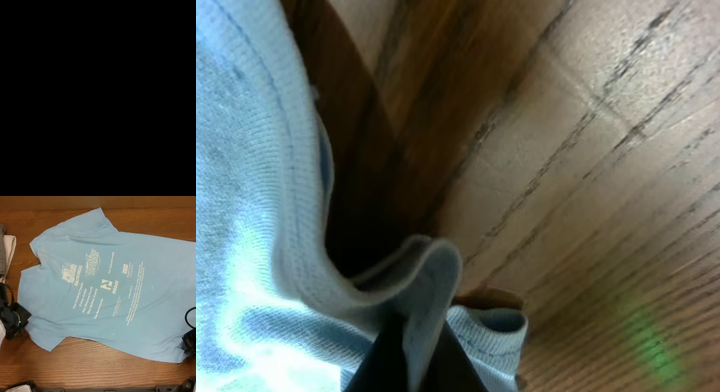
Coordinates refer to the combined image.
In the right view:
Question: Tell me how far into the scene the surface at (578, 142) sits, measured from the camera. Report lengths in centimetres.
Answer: 6.5

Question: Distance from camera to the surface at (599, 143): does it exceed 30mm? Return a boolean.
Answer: True

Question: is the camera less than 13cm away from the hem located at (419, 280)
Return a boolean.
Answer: True

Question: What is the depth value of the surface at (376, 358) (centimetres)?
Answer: 6.8

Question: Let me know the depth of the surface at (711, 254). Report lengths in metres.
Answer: 0.082

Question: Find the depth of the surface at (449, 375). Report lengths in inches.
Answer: 2.5

